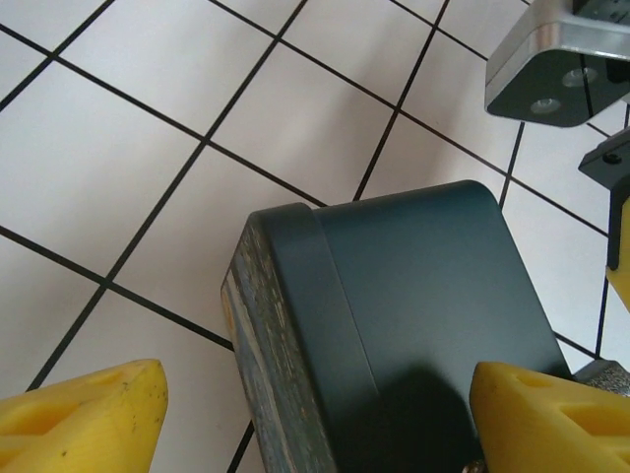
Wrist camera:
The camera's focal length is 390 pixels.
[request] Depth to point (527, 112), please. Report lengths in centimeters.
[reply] It's roughly 15.2 centimeters from the lens.
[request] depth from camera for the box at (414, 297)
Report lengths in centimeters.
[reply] The box at (414, 297) sits about 10.1 centimeters away.
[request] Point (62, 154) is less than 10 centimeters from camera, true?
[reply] nope
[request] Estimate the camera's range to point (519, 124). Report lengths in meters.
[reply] Maybe 0.317 meters.
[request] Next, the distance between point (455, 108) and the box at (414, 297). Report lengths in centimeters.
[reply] 24.7 centimeters
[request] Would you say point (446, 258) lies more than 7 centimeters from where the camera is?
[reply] yep
